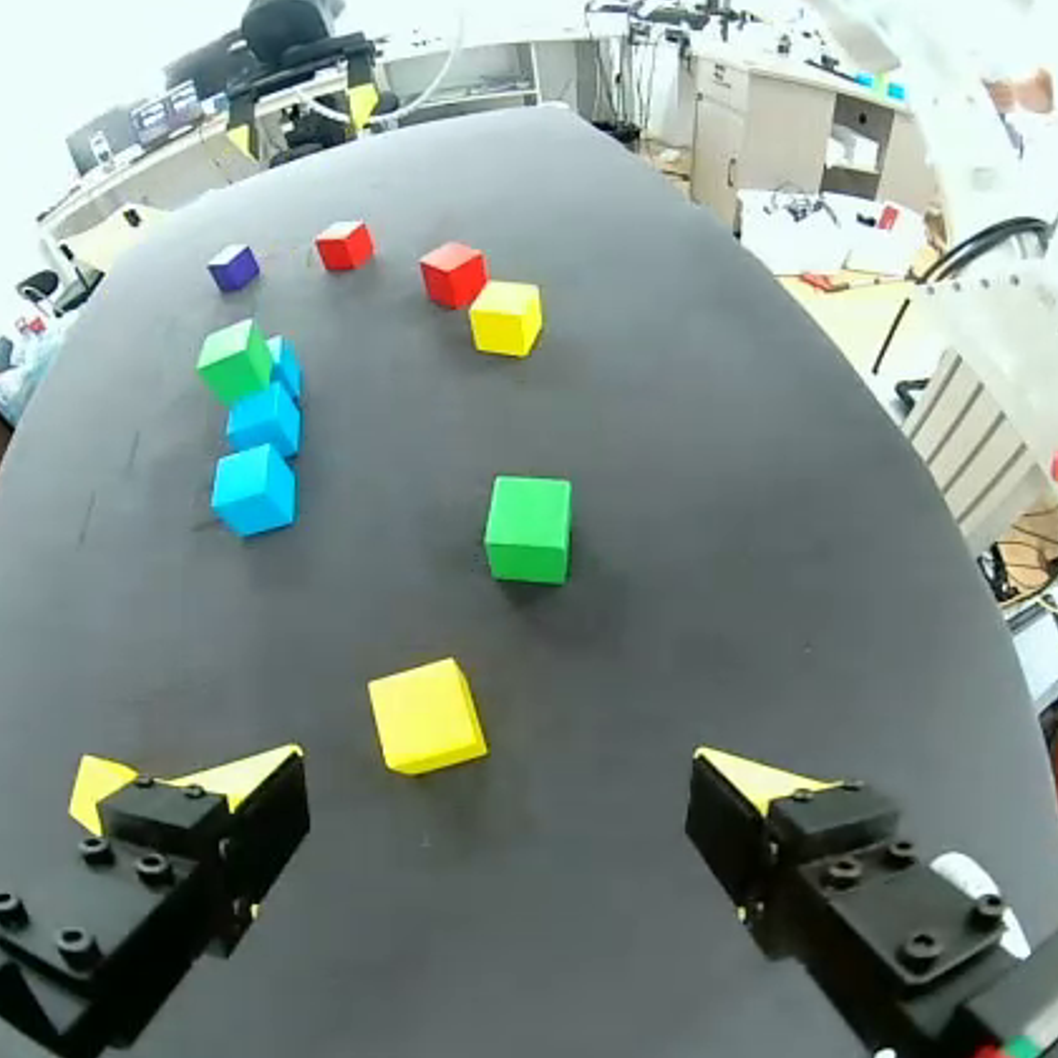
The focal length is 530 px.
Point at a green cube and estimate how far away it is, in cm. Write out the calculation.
Location: (530, 512)
Edge pixels: (525, 580), (530, 479)
Span in the image = sqrt((530 - 525)^2 + (580 - 479)^2) = 101 px
Physical span: about 3.9 cm
Depth = focal length * physical span / span in the image = 530 * 3.9 / 101 = 20.5 cm
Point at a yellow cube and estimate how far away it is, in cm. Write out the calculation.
Location: (429, 729)
Edge pixels: (411, 671), (438, 766)
Span in the image = sqrt((438 - 411)^2 + (766 - 671)^2) = 99 px
Physical span: about 3.2 cm
Depth = focal length * physical span / span in the image = 530 * 3.2 / 99 = 17.1 cm
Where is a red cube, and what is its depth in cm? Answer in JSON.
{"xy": [457, 268], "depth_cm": 28.6}
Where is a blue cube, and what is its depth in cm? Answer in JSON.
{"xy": [255, 487], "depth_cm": 22.1}
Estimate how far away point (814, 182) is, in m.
1.36
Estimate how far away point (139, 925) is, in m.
0.04
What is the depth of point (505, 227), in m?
0.36
